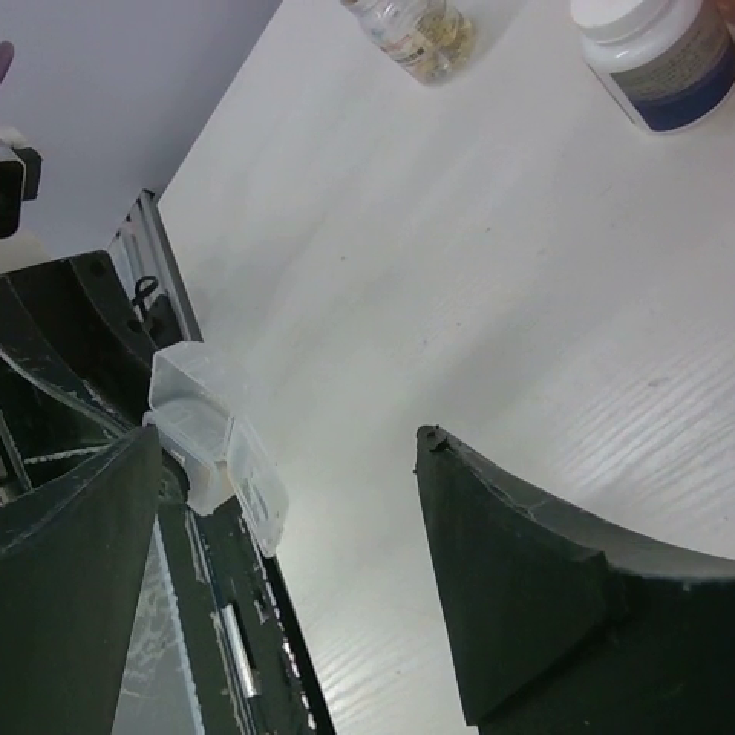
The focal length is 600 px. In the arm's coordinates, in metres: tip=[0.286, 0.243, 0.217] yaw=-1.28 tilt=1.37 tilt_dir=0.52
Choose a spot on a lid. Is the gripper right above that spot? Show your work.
Lid: at (607, 22)
Spot straight below the gripper: (607, 516)
Gap right in the image ≈ 0.069 m
Gap up in the image ≈ 0.188 m
Image right, in the arm's axes = (cos(yaw), sin(yaw)) = (cos(-1.28), sin(-1.28)) = (0.287, -0.958)
Image up, in the arm's axes = (-sin(yaw), cos(yaw)) = (0.958, 0.287)
Move = gap right · image right + gap up · image up = 0.069 · (0.287, -0.958) + 0.188 · (0.958, 0.287) = (0.200, -0.012) m
Goal = tip + move = (0.286, 0.243) + (0.200, -0.012) = (0.486, 0.231) m
Length of the move = √(0.200² + (-0.012)²) = 0.200 m
Lined up (within 0.02 m)? 0.200 ≥ 0.02, so no
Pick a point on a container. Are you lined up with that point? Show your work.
Container: at (665, 57)
Spot straight below the gripper: (607, 516)
Gap right in the image ≈ 0.081 m
Gap up in the image ≈ 0.181 m
Image right, in the arm's axes = (cos(yaw), sin(yaw)) = (cos(-1.28), sin(-1.28)) = (0.287, -0.958)
Image up, in the arm's axes = (-sin(yaw), cos(yaw)) = (0.958, 0.287)
Move = gap right · image right + gap up · image up = 0.081 · (0.287, -0.958) + 0.181 · (0.958, 0.287) = (0.197, -0.026) m
Goal = tip + move = (0.286, 0.243) + (0.197, -0.026) = (0.483, 0.217) m
Length of the move = √(0.197² + (-0.026)²) = 0.199 m
Lined up (within 0.02 m)? 0.199 ≥ 0.02, so no
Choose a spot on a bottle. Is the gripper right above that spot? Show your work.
Bottle: at (423, 34)
Spot straight below the gripper: (607, 516)
Gap right in the image ≈ -0.042 m
Gap up in the image ≈ 0.320 m
Image right, in the arm's axes = (cos(yaw), sin(yaw)) = (cos(-1.28), sin(-1.28)) = (0.287, -0.958)
Image up, in the arm's axes = (-sin(yaw), cos(yaw)) = (0.958, 0.287)
Move = gap right · image right + gap up · image up = -0.042 · (0.287, -0.958) + 0.320 · (0.958, 0.287) = (0.295, 0.132) m
Goal = tip + move = (0.286, 0.243) + (0.295, 0.132) = (0.581, 0.375) m
Length of the move = √(0.295² + 0.132²) = 0.323 m
Lined up (within 0.02 m)? 0.323 ≥ 0.02, so no
